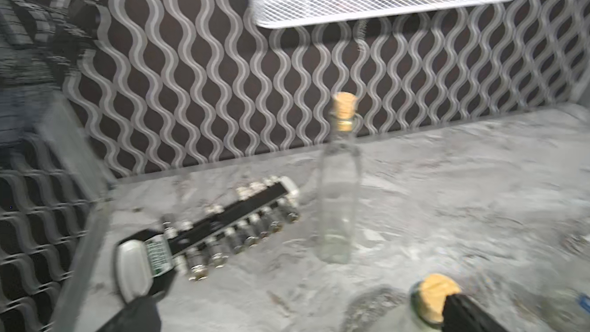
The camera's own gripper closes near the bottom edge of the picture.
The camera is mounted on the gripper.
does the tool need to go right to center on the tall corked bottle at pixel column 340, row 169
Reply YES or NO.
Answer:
YES.
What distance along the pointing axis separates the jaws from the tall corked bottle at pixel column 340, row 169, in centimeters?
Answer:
24 centimeters.
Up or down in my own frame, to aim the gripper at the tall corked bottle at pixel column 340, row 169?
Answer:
Down.
